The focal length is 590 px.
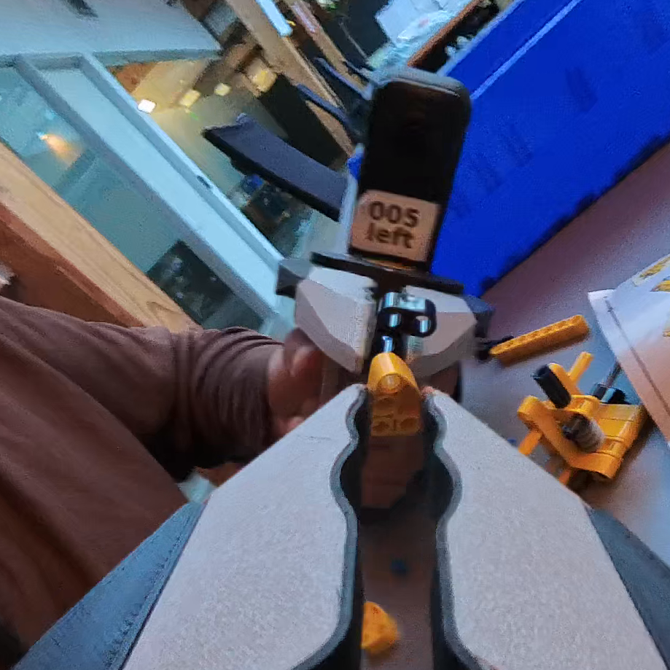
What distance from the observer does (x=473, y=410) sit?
12.20 inches

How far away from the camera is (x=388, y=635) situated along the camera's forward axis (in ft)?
0.70

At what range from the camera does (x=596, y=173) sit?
38.4 cm

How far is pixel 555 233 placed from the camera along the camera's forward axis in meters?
0.40

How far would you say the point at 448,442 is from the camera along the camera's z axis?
0.354 ft

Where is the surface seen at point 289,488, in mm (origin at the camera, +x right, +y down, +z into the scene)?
(-7, 26, 97)

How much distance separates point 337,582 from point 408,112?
24.1cm

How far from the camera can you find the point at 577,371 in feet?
0.72

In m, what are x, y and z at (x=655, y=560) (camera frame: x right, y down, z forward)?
(0.047, 0.033, 0.076)

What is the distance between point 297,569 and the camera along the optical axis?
7.9cm

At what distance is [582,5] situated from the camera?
1.132ft

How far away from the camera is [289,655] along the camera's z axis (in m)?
0.07

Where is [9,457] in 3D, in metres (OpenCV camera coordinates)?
(-0.169, 0.069, 0.323)
